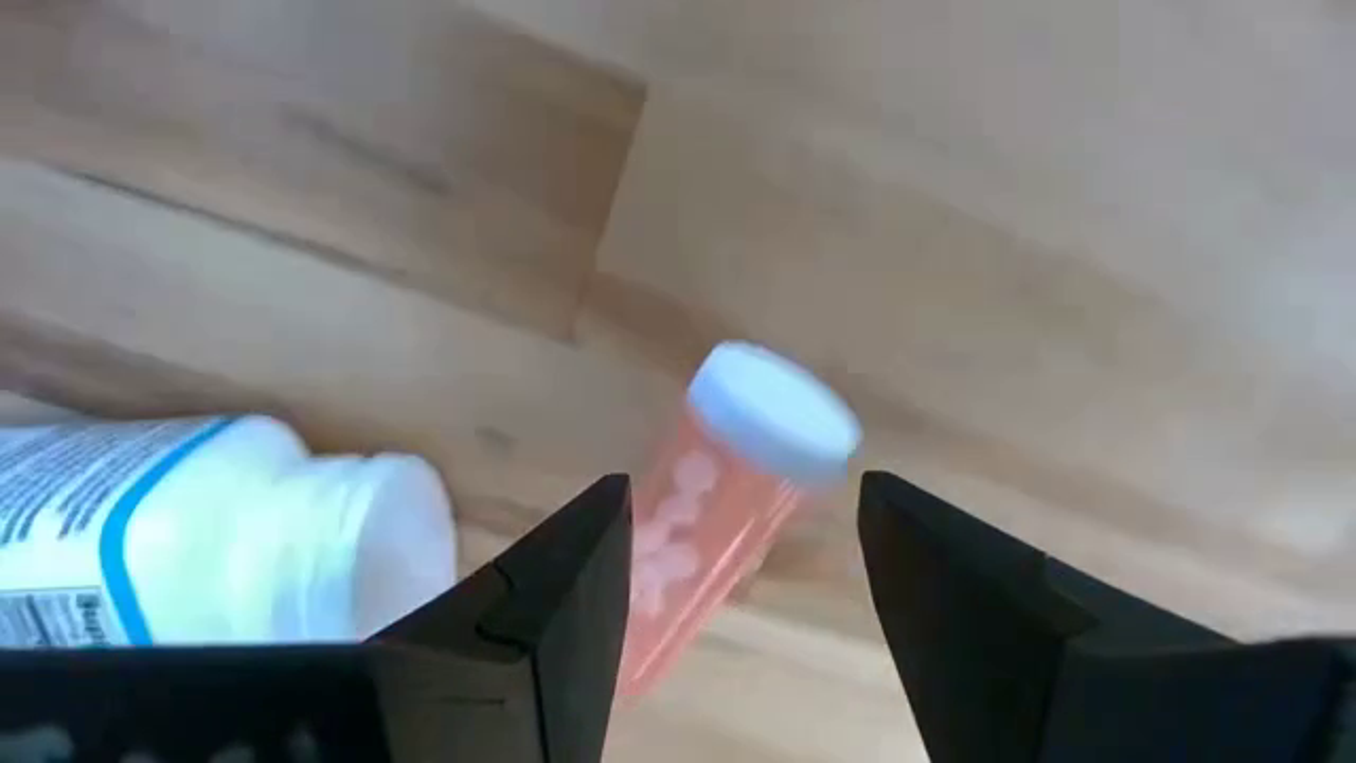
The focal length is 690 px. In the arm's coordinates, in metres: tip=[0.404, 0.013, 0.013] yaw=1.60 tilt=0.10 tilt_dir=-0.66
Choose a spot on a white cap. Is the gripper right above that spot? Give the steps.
White cap: at (774, 407)
Spot straight below the gripper: (756, 450)
Offset right in the picture ≈ 0.003 m
Offset up in the picture ≈ 0.008 m
Picture right, in the arm's axes = (cos(yaw), sin(yaw)) = (cos(1.60), sin(1.60)) = (-0.029, 1.000)
Picture up, in the arm's axes = (-sin(yaw), cos(yaw)) = (-1.000, -0.029)
Move = offset right · picture right + offset up · picture up = 0.003 · (-0.029, 1.000) + 0.008 · (-1.000, -0.029) = (-0.008, 0.003) m
New position = tip + move = (0.404, 0.013) + (-0.008, 0.003) = (0.396, 0.016) m
Distance to move = √((-0.008)² + 0.003²) = 0.009 m
Lined up (within 0.02 m)? 0.009 < 0.02, so yes
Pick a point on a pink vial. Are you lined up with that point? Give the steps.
Pink vial: at (710, 528)
Spot straight below the gripper: (756, 450)
Offset right in the picture ≈ -0.007 m
Offset up in the picture ≈ -0.017 m
Picture right, in the arm's axes = (cos(yaw), sin(yaw)) = (cos(1.60), sin(1.60)) = (-0.029, 1.000)
Picture up, in the arm's axes = (-sin(yaw), cos(yaw)) = (-1.000, -0.029)
Move = offset right · picture right + offset up · picture up = -0.007 · (-0.029, 1.000) + (-0.017) · (-1.000, -0.029) = (0.017, -0.007) m
New position = tip + move = (0.404, 0.013) + (0.017, -0.007) = (0.421, 0.006) m
Distance to move = √(0.017² + (-0.007)²) = 0.018 m
Lined up (within 0.02 m)? 0.018 < 0.02, so yes
